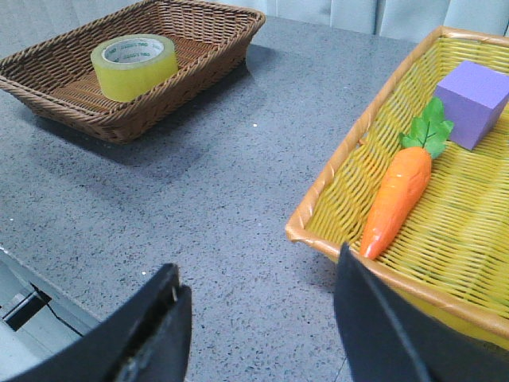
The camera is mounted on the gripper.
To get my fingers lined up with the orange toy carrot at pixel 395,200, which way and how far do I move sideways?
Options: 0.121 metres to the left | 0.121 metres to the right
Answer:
0.121 metres to the right
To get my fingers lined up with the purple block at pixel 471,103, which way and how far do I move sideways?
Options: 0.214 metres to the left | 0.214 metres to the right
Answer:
0.214 metres to the right
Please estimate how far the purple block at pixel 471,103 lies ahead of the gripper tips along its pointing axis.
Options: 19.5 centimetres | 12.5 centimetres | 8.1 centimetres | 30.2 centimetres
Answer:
30.2 centimetres
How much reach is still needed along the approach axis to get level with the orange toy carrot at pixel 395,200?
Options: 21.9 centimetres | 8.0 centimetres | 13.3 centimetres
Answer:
21.9 centimetres
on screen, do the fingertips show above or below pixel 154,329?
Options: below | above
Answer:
above
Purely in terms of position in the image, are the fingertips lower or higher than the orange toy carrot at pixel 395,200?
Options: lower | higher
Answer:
lower
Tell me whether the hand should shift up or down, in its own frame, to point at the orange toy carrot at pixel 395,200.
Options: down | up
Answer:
down
